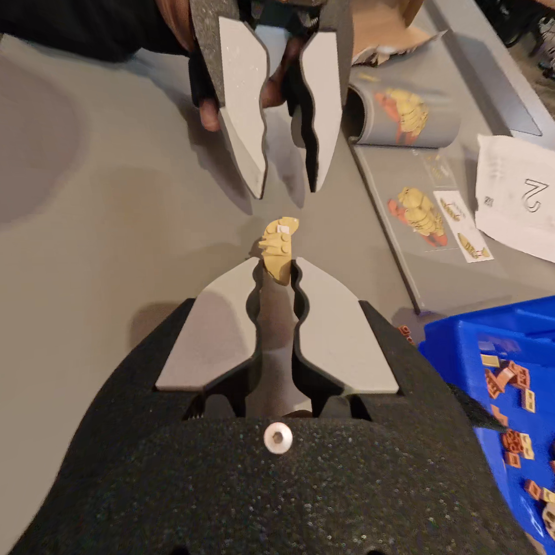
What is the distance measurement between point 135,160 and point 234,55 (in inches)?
4.25

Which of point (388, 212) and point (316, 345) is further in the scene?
point (388, 212)

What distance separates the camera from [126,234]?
0.162 meters

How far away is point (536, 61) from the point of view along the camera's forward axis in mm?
3124

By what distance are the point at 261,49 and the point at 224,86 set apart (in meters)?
0.031

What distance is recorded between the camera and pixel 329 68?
15.0 cm

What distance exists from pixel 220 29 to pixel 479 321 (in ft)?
0.722

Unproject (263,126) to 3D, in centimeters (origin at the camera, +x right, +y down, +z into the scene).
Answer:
(-0.9, -9.5, 14.6)

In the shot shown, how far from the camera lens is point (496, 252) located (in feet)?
0.831

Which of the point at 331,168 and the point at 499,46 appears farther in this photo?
the point at 499,46

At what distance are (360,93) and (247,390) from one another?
281mm

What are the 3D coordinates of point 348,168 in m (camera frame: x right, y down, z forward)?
(0.074, -0.114, 0.243)

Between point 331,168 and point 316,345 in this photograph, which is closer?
point 316,345

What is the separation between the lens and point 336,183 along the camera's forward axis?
230 millimetres

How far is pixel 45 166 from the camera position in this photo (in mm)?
164

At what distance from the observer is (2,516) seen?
0.343 ft

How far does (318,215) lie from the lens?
8.31 inches
